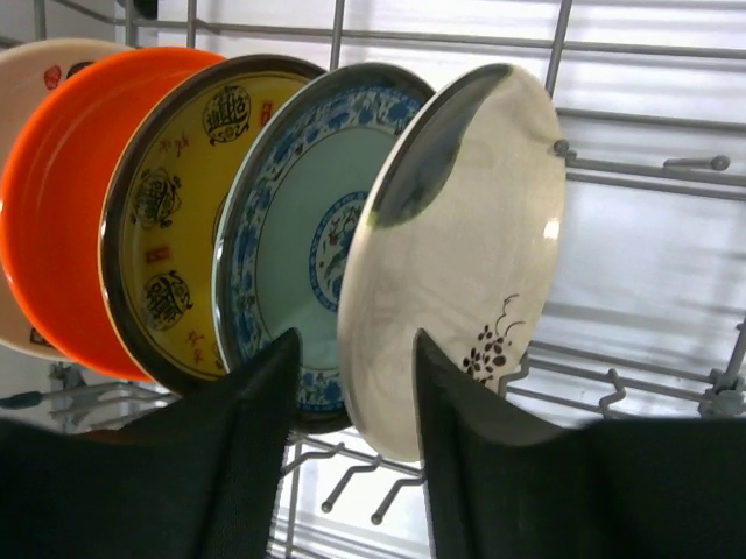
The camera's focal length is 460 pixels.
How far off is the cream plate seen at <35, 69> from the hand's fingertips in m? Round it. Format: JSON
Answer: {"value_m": 0.17}
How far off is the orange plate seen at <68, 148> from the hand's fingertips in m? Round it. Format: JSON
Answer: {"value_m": 0.13}
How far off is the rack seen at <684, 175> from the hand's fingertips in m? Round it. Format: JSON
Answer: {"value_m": 0.20}
